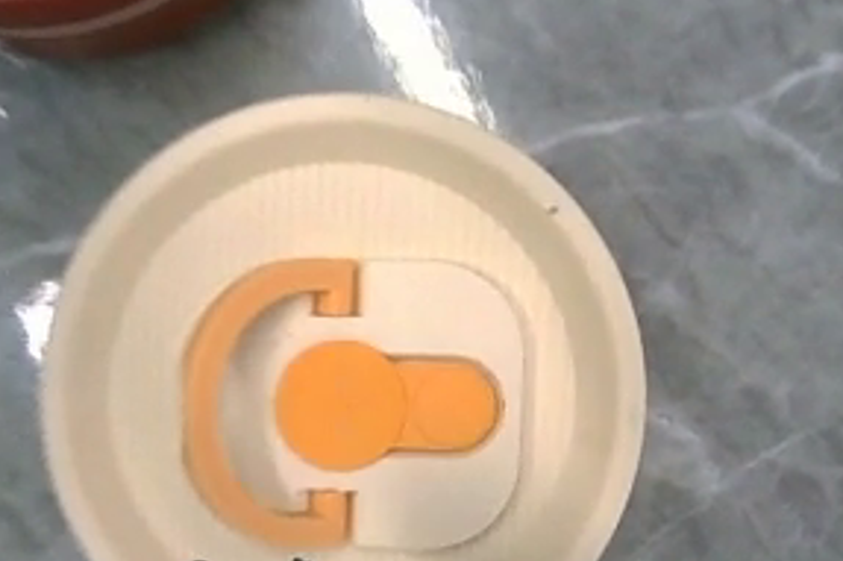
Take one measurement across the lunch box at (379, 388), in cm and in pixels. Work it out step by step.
Real size: about 11.4 cm
Endpoints: (42, 401), (643, 379)
Size in pixels = sqrt((643 - 42)^2 + (401 - 379)^2) = 601 px
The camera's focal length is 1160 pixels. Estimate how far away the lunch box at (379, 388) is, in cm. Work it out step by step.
Distance from the camera = focal length * real size / size in pixels = 1160 * 11.4 / 601 = 22.0 cm
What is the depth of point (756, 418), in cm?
27.6
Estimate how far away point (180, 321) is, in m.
0.223
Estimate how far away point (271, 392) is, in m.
0.220
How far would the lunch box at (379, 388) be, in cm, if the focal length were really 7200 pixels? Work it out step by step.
Distance from the camera = focal length * real size / size in pixels = 7200 * 11.4 / 601 = 136.6 cm
